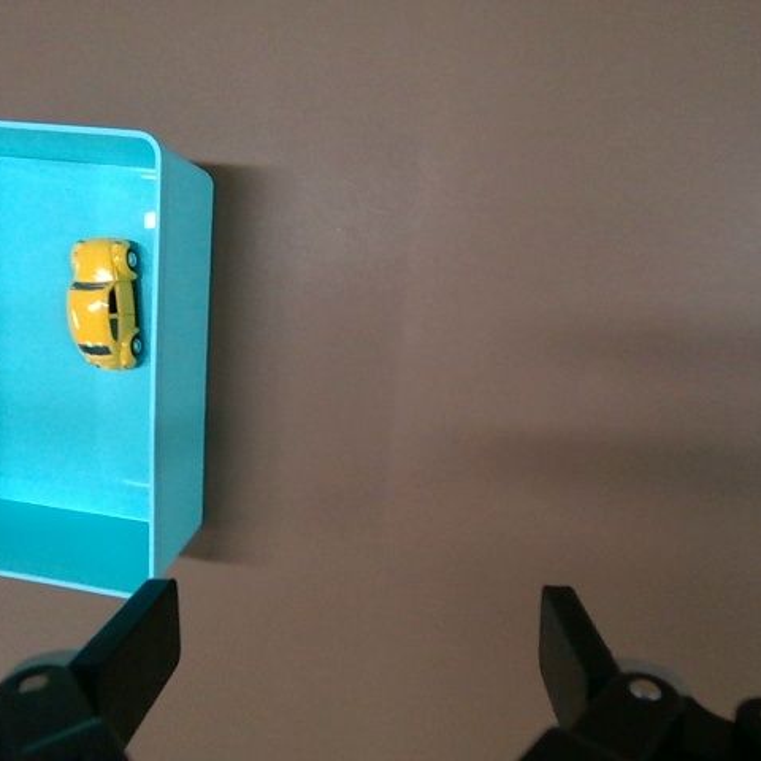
Which way should the camera turn, right or left, for the yellow beetle car to still be visible after whatever is at the centre of the current view has left the frame?
Answer: left
If the photo were flipped horizontally, which side would the yellow beetle car be on, left or right?
Answer: right
If a marble started at the teal bin near column 40, row 466 and rolled straight toward the left edge of the photo, would it cross the photo's centre line?
Answer: no
